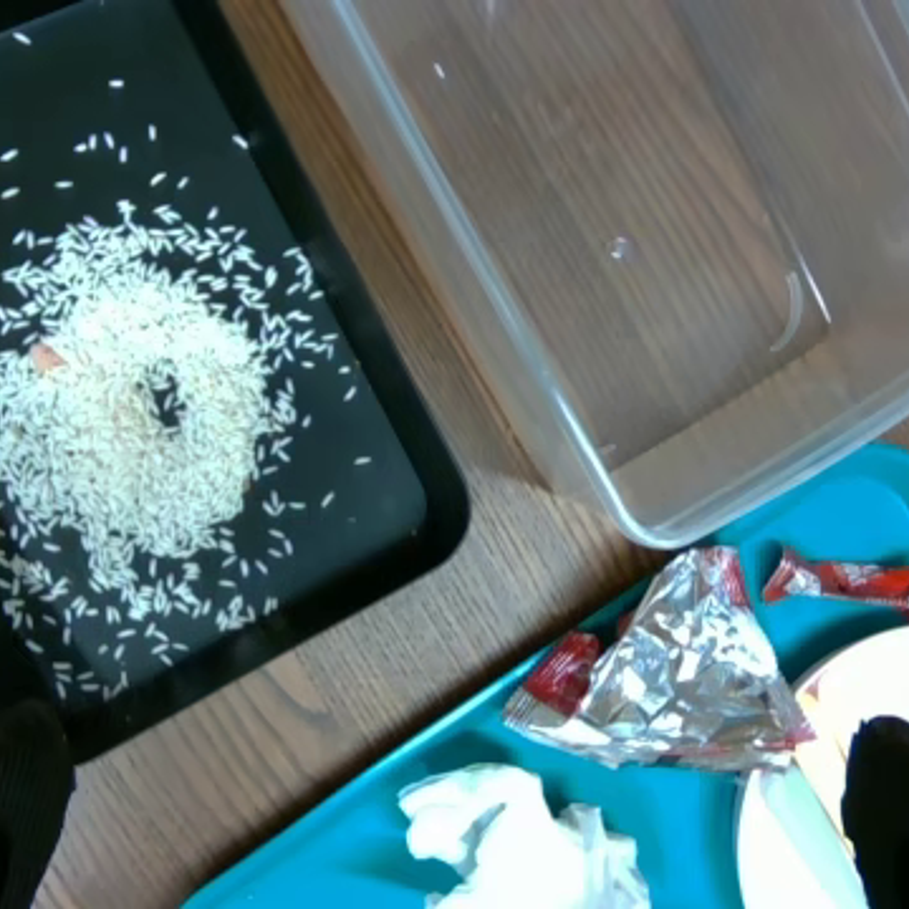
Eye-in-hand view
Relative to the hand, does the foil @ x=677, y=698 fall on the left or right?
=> right
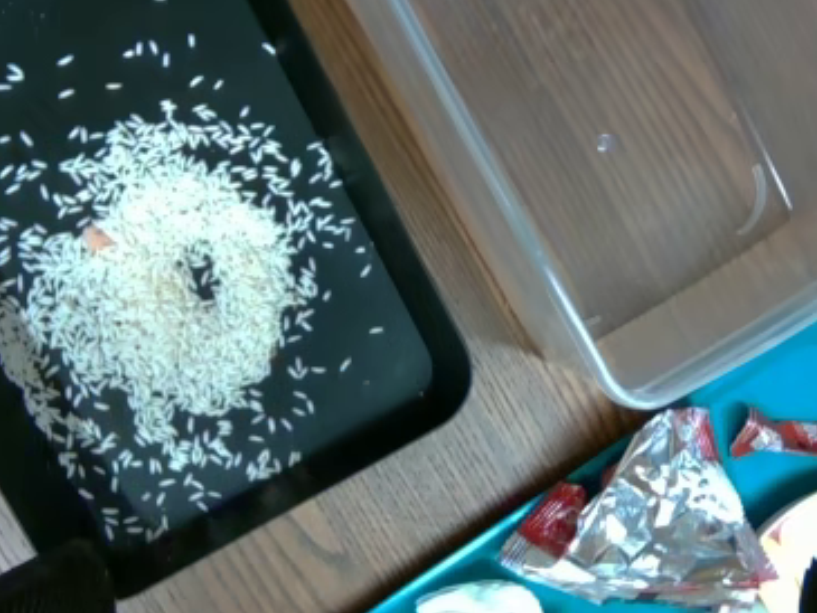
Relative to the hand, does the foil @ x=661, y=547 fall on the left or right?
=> right
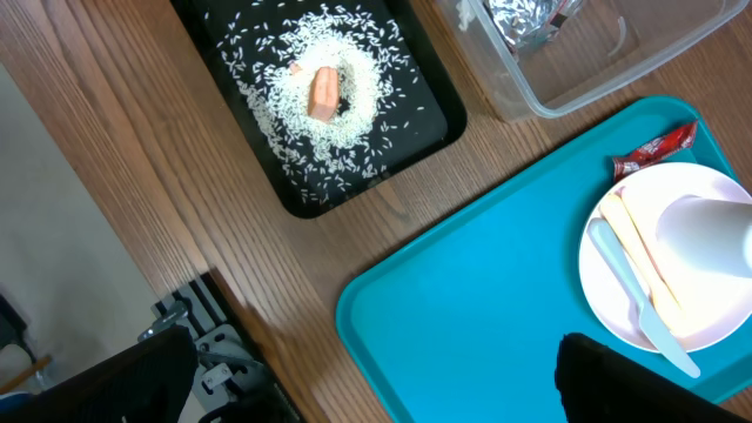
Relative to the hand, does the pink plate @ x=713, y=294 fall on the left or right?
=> right
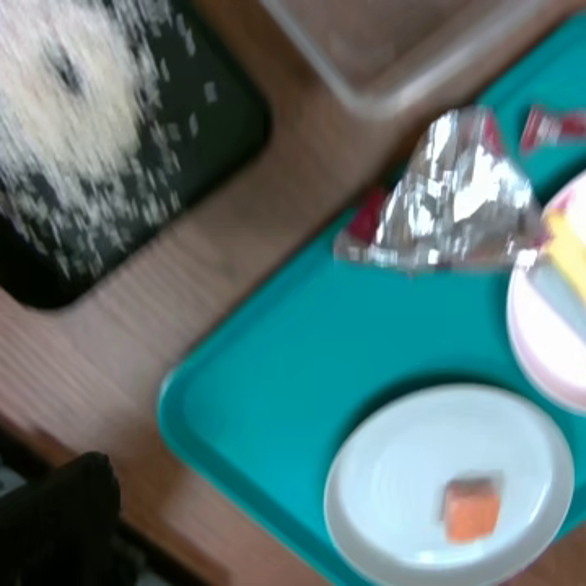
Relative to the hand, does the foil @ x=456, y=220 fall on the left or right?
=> right
